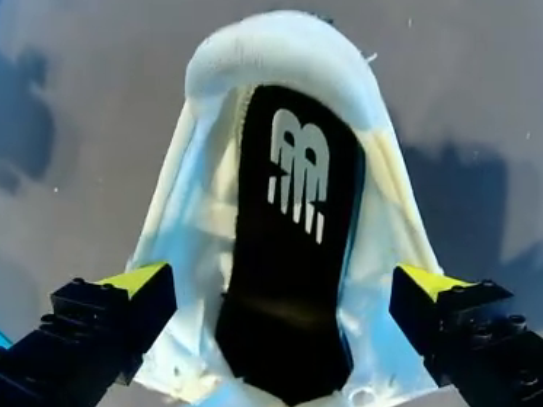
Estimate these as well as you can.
Which one is more in the foreground, the point at (x=92, y=215) or the point at (x=70, y=319)? Answer in a sentence.
Of the point at (x=92, y=215) and the point at (x=70, y=319), the camera is closer to the point at (x=70, y=319).
Which one is more in the foreground, the point at (x=443, y=335) or the point at (x=526, y=99)? Answer in a sentence.
Of the point at (x=443, y=335) and the point at (x=526, y=99), the camera is closer to the point at (x=443, y=335).
Which one is more in the foreground, the point at (x=165, y=37) or the point at (x=109, y=289)? Answer in a sentence.
Of the point at (x=165, y=37) and the point at (x=109, y=289), the camera is closer to the point at (x=109, y=289).
Give the depth of the point at (x=56, y=269) relative to the camera. Answer in a sentence.
The camera depth at the point at (x=56, y=269) is 21.9 centimetres.
